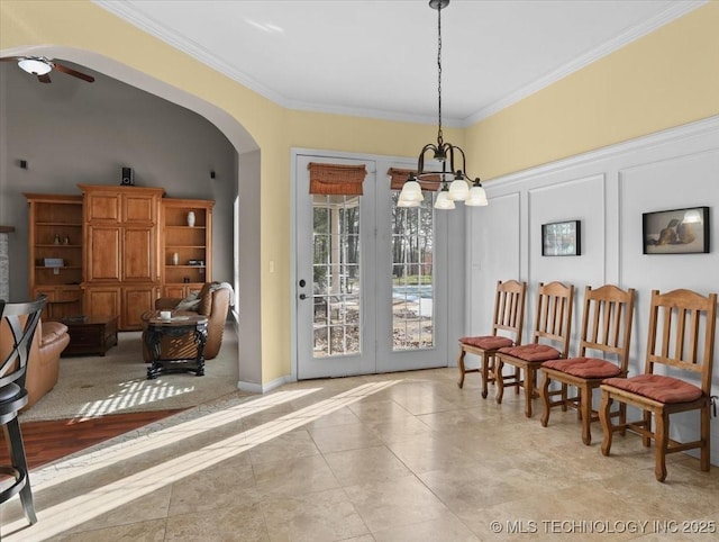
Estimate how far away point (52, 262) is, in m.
7.79
